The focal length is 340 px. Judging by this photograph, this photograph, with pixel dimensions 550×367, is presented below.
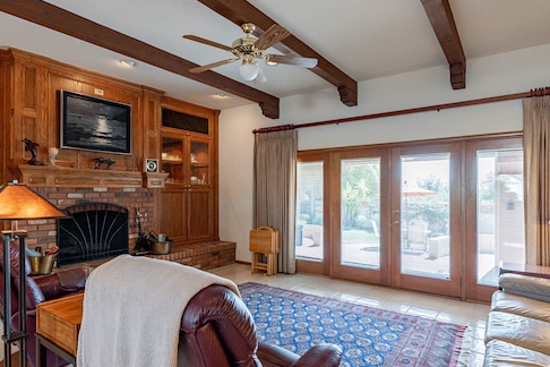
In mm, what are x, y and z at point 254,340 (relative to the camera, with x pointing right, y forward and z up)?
(-67, 1075, -506)

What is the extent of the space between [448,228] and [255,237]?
2.85 m

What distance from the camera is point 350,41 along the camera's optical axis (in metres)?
3.62

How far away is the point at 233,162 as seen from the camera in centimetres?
624

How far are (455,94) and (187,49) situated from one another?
3282 millimetres

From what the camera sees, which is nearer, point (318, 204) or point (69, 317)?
point (69, 317)

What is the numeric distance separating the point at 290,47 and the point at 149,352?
311 cm

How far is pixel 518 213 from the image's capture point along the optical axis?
3.79 metres

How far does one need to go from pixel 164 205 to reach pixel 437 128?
4242 millimetres

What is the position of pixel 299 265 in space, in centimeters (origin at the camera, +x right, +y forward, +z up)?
(40, 547, -135)

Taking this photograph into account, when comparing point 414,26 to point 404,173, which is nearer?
point 414,26

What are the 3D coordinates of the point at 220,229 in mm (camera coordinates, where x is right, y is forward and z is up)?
(-1051, 6424, -883)

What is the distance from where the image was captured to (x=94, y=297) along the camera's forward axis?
135cm

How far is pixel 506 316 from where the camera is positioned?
2314mm

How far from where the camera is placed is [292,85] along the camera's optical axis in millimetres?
5057

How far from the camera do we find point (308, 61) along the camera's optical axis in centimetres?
302

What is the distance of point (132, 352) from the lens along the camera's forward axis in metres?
1.15

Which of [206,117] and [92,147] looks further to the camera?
[206,117]

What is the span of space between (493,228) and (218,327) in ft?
13.2

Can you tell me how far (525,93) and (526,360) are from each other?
10.3 feet

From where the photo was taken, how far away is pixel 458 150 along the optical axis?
413 cm

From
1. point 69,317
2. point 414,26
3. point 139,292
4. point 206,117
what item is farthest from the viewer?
point 206,117

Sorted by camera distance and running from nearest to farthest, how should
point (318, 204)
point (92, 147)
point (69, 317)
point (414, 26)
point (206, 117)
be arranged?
point (69, 317) < point (414, 26) < point (92, 147) < point (318, 204) < point (206, 117)
